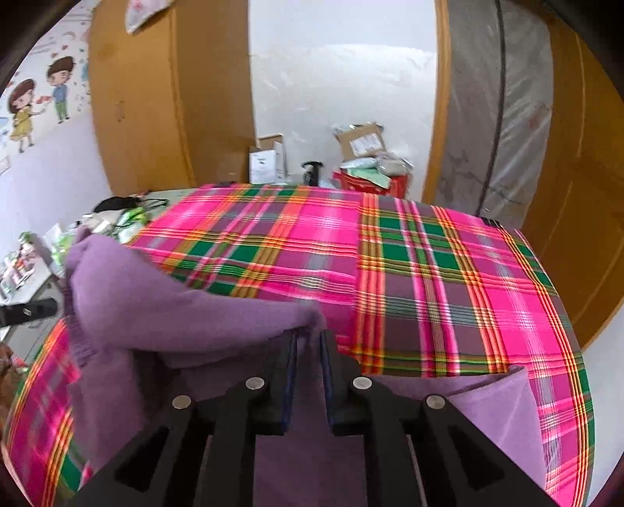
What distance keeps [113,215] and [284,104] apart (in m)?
0.992

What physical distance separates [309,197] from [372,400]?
0.413 meters

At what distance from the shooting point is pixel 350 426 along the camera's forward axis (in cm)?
6.4

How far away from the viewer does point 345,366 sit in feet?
0.293

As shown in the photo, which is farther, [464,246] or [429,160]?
[429,160]

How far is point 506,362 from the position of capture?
0.171 metres

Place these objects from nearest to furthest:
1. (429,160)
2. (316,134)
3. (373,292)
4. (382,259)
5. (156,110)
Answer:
(373,292) → (382,259) → (156,110) → (429,160) → (316,134)

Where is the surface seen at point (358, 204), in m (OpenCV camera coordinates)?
(0.088, -0.124, 0.411)

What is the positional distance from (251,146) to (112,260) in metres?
1.295

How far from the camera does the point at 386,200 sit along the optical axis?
1.406ft

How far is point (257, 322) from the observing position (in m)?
0.129

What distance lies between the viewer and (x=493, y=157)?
39.80 inches

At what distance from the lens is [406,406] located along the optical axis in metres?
0.067

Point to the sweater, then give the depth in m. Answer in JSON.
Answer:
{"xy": [176, 308], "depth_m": 0.130}

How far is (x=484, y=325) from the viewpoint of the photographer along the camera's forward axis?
20.9 cm

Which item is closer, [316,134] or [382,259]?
[382,259]

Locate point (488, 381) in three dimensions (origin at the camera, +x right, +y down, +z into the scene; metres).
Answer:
(0.156, 0.093, 0.149)

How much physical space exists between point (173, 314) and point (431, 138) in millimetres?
1242
